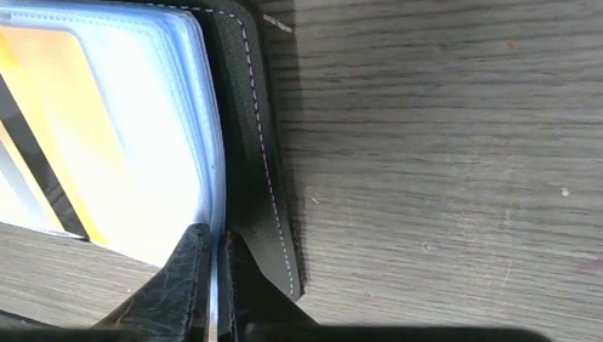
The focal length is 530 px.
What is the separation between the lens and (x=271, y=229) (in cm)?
14.4

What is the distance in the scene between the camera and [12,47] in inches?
4.97

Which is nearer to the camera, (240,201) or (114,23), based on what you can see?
(114,23)

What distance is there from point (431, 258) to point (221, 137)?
0.064 meters

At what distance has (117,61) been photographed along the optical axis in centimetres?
11.6

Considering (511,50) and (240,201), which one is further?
(240,201)

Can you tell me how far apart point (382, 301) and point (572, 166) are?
70 mm

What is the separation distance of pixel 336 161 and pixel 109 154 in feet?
0.205

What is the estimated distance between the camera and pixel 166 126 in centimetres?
12.4

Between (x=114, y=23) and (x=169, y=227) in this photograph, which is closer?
(x=114, y=23)

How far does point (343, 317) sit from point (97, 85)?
10.6 centimetres

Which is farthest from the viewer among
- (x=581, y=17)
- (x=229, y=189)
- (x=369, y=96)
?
(x=229, y=189)

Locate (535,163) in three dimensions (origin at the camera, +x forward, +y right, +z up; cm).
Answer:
(11.3, 4.7, 0.2)

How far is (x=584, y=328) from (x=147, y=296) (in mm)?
111

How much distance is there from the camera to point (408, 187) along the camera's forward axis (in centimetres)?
12.8

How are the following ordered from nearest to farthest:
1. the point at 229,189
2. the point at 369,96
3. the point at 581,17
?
the point at 581,17
the point at 369,96
the point at 229,189

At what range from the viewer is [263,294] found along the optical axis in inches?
3.76

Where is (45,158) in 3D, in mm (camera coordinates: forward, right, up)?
(154, -80, 4)

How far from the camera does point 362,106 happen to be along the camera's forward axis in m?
0.117

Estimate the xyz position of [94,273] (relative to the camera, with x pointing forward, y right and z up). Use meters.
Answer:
(0.219, -0.091, -0.045)

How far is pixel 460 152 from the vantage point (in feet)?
0.384

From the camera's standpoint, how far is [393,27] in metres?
0.103

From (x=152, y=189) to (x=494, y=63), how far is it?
0.298ft
